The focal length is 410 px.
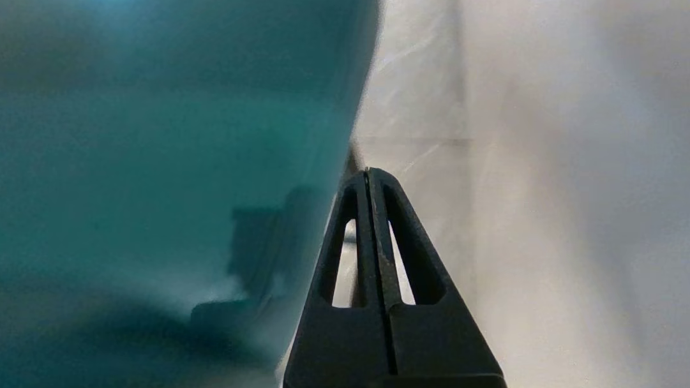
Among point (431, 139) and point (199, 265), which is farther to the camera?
point (431, 139)

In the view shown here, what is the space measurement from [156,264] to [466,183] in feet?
2.525

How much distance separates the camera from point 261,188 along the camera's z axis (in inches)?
8.00

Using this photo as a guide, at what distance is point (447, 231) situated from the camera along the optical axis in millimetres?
815

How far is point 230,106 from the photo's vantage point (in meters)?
0.228

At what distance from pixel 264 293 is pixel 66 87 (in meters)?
0.178

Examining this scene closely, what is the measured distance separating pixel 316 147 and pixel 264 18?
0.104 meters

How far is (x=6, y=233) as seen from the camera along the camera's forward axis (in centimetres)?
19.8

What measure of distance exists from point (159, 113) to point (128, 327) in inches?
4.66

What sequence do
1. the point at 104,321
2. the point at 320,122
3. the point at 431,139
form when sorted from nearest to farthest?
the point at 104,321
the point at 320,122
the point at 431,139

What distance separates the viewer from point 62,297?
180 mm

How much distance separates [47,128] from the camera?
227 millimetres

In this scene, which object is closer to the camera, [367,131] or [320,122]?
[320,122]

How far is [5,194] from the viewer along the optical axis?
0.209m

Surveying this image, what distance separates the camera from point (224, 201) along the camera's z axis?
20.1cm

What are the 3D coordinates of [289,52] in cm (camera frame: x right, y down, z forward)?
(-3.4, -8.7, 25.1)

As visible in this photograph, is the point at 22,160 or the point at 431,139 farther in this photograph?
the point at 431,139

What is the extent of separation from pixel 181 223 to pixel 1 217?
96 mm

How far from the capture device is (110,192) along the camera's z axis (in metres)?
0.208

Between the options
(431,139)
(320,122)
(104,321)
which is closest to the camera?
(104,321)

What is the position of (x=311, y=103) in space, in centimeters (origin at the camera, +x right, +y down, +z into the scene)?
(-1.9, -5.0, 22.9)

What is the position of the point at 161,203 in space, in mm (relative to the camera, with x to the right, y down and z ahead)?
(-92, 5, 203)

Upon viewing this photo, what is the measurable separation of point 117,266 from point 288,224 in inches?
3.21
